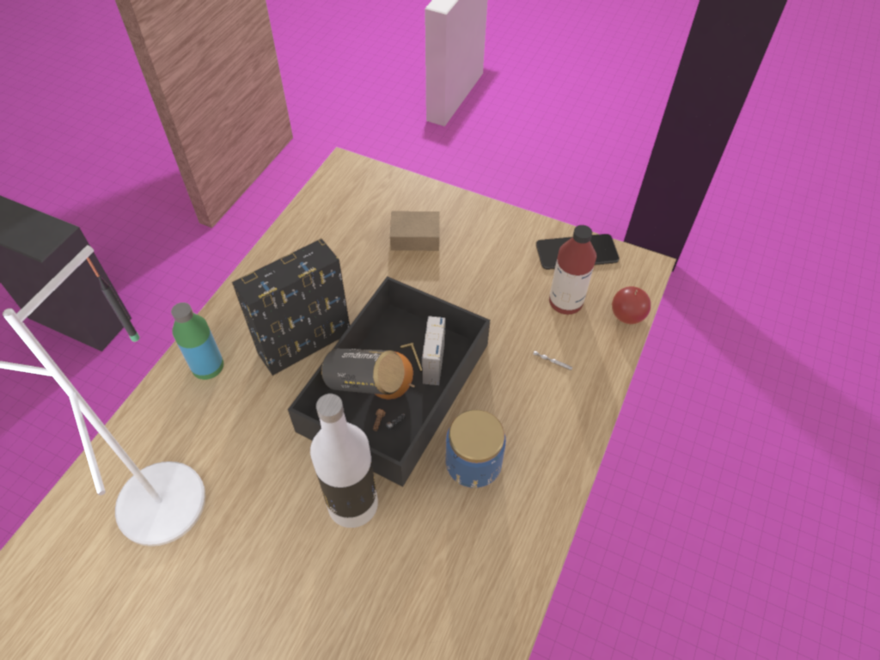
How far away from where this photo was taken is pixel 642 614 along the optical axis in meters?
1.808

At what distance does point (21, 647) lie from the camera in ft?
3.176

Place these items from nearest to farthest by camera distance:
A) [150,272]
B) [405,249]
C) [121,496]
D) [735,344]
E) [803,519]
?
[121,496] < [405,249] < [803,519] < [735,344] < [150,272]

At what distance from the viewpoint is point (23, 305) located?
2.242m

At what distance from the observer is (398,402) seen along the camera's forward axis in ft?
3.897

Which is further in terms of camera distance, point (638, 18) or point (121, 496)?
point (638, 18)

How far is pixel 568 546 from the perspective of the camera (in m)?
1.053

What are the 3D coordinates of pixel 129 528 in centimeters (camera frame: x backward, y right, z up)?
(-104.9, -45.4, -29.0)

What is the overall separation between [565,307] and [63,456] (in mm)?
1557

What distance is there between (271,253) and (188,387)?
0.315 meters

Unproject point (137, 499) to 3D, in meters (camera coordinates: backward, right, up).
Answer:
(-1.075, -0.453, -0.254)

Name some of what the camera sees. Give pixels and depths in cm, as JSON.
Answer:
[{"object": "box", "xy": [433, 351], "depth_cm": 115.2}]

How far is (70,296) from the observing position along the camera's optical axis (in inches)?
80.37

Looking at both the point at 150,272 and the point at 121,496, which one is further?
the point at 150,272

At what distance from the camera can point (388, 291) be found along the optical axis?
1.272 metres

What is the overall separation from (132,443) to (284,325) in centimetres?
30.6

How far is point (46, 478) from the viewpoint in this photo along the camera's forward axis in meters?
2.008

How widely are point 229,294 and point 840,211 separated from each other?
7.544 ft
